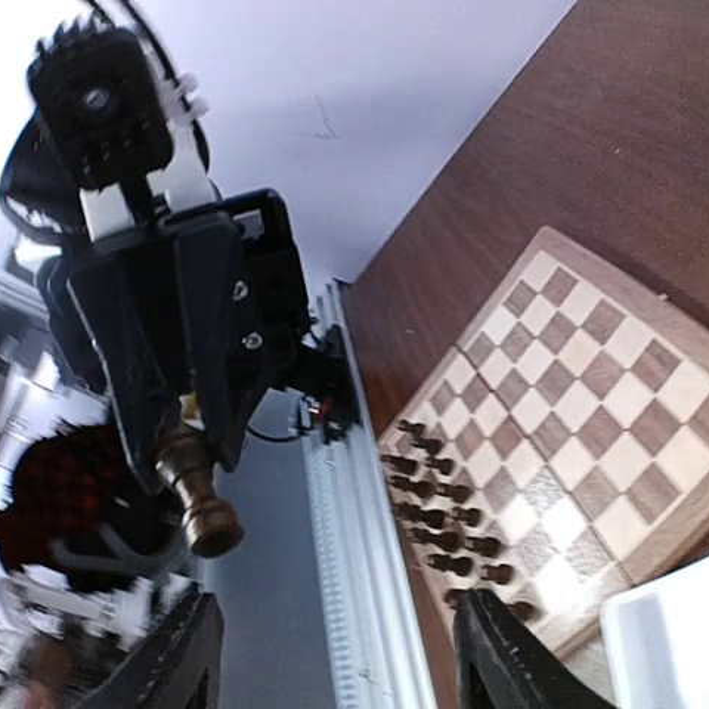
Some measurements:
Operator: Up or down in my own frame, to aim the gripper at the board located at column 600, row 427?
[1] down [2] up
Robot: [1] down
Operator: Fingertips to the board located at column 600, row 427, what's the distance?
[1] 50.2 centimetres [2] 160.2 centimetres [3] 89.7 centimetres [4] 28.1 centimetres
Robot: [4] 28.1 centimetres
